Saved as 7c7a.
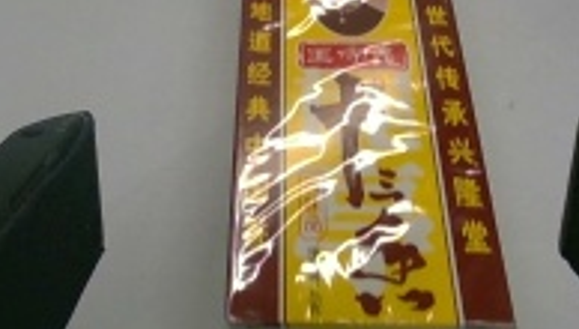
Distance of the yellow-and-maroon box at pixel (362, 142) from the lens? around 20 cm
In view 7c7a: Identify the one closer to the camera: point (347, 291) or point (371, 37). point (347, 291)
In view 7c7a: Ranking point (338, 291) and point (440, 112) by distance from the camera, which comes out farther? point (440, 112)
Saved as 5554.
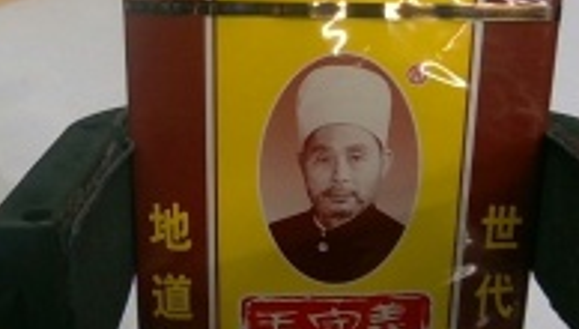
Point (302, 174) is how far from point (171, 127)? around 2 cm
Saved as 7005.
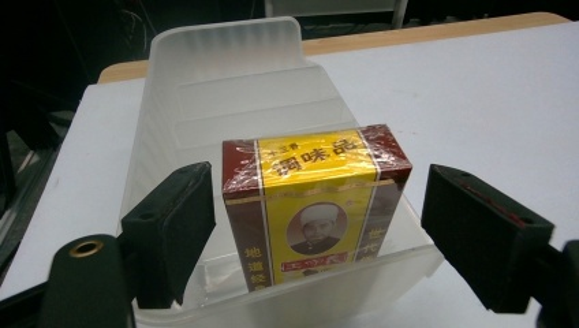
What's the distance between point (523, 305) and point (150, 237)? around 9 cm
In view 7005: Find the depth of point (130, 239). around 7 cm
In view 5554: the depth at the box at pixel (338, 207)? around 9 cm
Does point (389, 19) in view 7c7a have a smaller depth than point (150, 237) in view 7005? no
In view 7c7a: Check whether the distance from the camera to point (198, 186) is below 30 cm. yes
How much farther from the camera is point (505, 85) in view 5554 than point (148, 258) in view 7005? 2 cm
